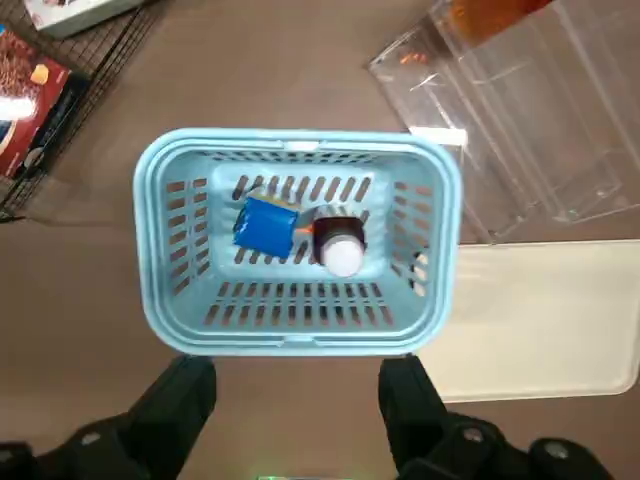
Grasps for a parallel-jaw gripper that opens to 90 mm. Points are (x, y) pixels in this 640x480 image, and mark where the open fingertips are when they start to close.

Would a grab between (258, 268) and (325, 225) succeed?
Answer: No

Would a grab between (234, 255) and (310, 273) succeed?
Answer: No

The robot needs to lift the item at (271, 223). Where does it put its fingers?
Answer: [[235, 213], [304, 238]]

